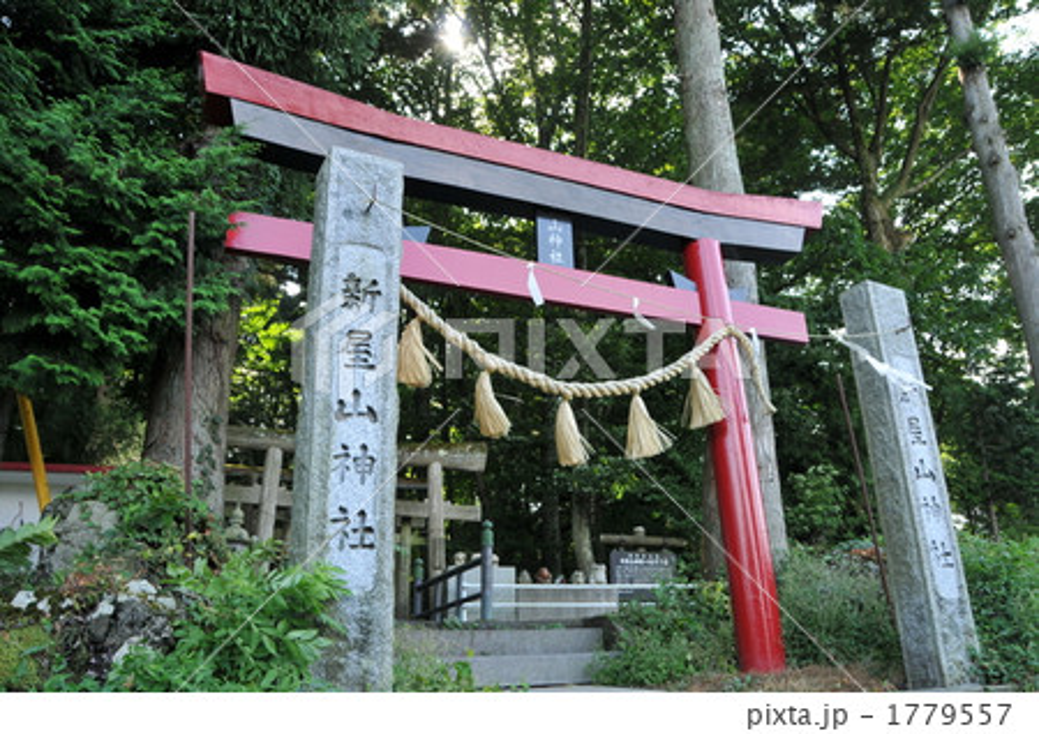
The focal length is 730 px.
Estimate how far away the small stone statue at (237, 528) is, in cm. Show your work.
Opposite edges: (235, 505), (247, 549)
Actual span ≈ 36.8 cm
Apparent span = √((247 − 235)² + (549 − 505)²) = 46 px
Depth = focal length × actual span ÷ apparent span = 730 × 36.8 ÷ 46 = 584.0 cm
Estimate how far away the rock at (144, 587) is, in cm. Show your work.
Opposite edges: (125, 586), (159, 590)
Actual span ≈ 15.4 cm
Apparent span = √((159 − 125)² + (590 − 586)²) = 34 px
Depth = focal length × actual span ÷ apparent span = 730 × 15.4 ÷ 34 = 330.6 cm
